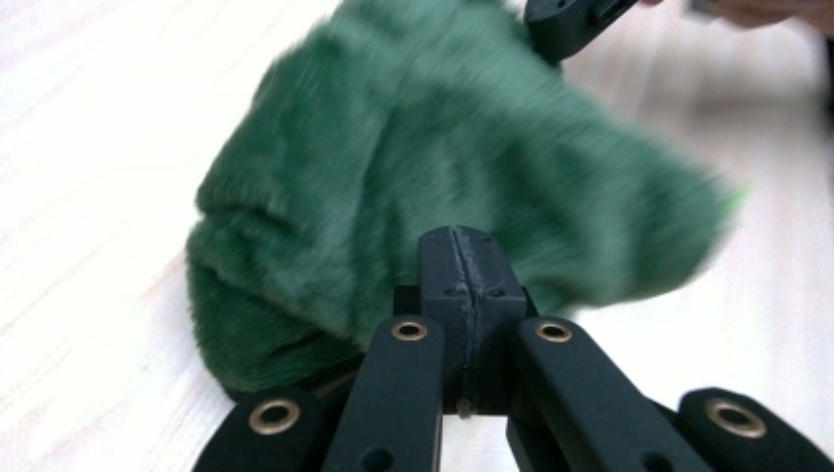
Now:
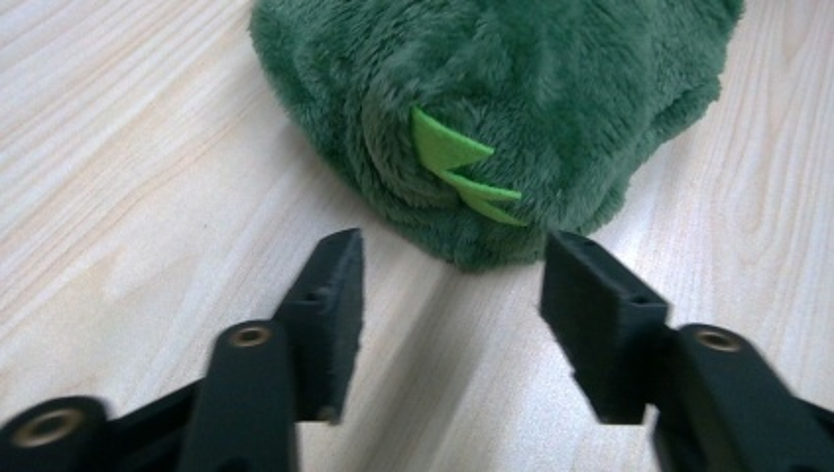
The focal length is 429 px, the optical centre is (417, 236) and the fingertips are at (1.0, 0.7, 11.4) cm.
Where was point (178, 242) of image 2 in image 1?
[113, 388]
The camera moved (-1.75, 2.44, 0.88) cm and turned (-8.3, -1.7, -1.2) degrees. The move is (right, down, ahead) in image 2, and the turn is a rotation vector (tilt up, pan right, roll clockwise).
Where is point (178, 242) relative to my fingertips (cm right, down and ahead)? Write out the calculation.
Match in image 1: (113, 388)
Lens distortion: small
With the camera's turn undone = (113, 388) rotated by (8.3, 1.7, 1.2) degrees = (140, 313)
Shift in y = 313 − 242 = 71 px
Pixels from centre = 313 − 236 = 77 px
Depth = (focal length × move down − pixels from centre × move ahead) ÷ shift = (429 × 2.44 − 77 × 0.88) ÷ 71 = (1046.76 − 67.76) ÷ 71 = 979 ÷ 71 = 13.8 cm
Right of the camera = (x − centre x) × depth ÷ focal length = (178 − 417) × 13.8 ÷ 429 = -7.7 cm
Down from the camera = (y − centre y) × depth ÷ focal length = (242 − 236) × 13.8 ÷ 429 = 0.2 cm
From the fingertips = (right, down, depth) − fingertips = (-7.7, 0.2, 13.8) − (1.0, 0.7, 11.4) = (-8.7, -0.5, 2.4) cm
Would closing now pinch that exact spot? no
